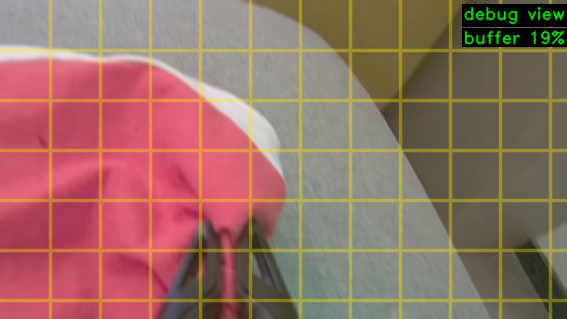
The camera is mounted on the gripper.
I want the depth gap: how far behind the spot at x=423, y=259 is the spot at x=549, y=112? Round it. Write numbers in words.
twenty-one centimetres
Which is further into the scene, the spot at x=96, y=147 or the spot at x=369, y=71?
the spot at x=369, y=71
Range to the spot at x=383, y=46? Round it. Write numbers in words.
forty-seven centimetres
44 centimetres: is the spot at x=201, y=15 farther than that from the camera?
no
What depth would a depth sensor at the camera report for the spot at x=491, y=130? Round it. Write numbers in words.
forty-seven centimetres
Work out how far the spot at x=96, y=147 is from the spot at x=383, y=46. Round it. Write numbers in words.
forty centimetres
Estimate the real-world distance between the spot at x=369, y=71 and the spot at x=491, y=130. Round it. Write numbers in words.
fifteen centimetres
